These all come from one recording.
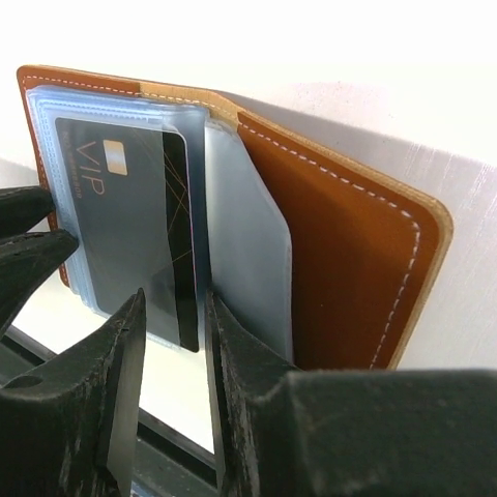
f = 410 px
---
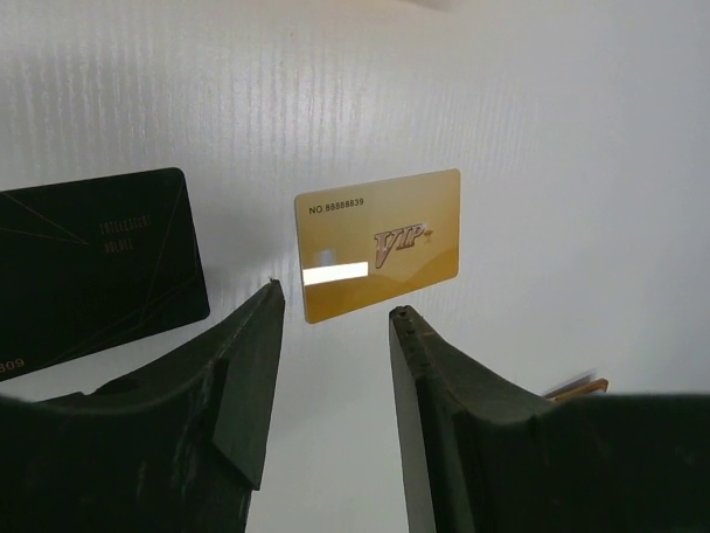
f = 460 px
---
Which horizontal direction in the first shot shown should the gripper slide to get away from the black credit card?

Right.

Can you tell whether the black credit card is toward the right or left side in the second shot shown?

Left.

